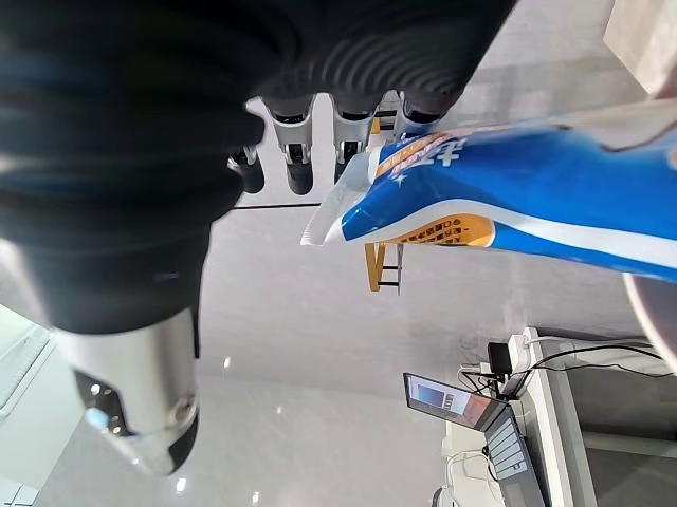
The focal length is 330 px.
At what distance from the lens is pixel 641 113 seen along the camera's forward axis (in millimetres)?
86

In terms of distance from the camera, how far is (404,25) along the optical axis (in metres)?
0.062

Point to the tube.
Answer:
[528,201]

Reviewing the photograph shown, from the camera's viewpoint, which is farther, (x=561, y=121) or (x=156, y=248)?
(x=561, y=121)

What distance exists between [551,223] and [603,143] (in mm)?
24

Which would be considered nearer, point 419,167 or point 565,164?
point 565,164

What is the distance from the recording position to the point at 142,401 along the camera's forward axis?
9.2 centimetres

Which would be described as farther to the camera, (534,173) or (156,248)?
(534,173)

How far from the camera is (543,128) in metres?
0.106

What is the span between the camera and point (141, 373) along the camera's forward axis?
0.287 ft

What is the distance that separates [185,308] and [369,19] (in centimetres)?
7.8

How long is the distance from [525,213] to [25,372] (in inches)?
89.74

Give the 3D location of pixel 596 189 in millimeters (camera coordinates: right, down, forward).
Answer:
(70, -21, 85)

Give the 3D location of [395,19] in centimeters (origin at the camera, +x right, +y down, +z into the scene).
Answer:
(1.3, -4.6, 6.1)

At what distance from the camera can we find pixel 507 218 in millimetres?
106

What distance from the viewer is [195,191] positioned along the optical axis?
0.073 metres

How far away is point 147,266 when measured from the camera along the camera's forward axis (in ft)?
0.239

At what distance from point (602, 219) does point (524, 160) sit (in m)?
0.028
